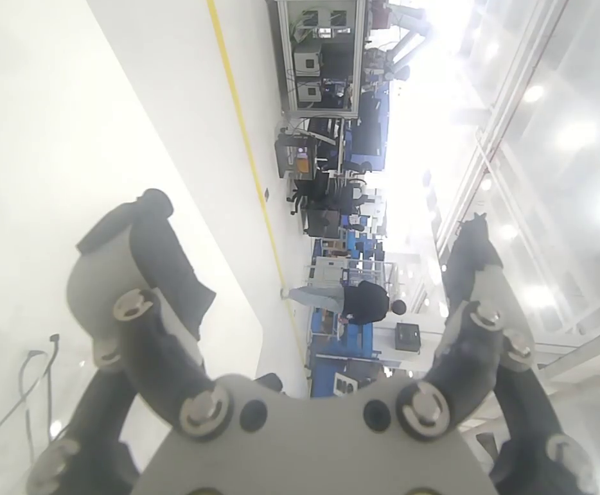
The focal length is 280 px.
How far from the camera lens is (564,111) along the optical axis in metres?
4.398

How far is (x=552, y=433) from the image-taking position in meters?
0.066

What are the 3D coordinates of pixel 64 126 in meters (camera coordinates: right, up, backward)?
(-0.211, 0.112, -0.265)

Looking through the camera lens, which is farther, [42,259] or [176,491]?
[42,259]

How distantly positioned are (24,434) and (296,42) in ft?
10.566

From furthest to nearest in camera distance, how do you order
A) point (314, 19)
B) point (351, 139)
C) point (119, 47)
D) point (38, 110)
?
point (351, 139), point (314, 19), point (119, 47), point (38, 110)

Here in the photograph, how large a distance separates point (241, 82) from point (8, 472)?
2305 millimetres

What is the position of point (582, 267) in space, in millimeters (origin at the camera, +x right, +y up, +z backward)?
(4743, -311, -4496)

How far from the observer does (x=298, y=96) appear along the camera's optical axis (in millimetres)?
2919

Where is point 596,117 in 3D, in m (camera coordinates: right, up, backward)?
(4.706, 2.066, -3.937)

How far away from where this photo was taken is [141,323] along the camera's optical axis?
7.7 centimetres

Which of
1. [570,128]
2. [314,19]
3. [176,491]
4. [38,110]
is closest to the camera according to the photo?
[176,491]

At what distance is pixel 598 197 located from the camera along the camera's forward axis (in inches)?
160.93

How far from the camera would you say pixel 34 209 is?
9.97 inches

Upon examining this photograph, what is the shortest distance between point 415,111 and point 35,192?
22.755 feet

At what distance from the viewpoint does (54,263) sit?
27.9cm

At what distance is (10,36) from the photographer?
213mm

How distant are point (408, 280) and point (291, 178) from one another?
14.286ft

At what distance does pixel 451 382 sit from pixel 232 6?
248.1cm

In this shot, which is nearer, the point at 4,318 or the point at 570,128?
the point at 4,318

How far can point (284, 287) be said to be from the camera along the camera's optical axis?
396.2 centimetres

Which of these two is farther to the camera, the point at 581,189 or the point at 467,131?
the point at 467,131

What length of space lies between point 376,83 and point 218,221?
2.555 meters
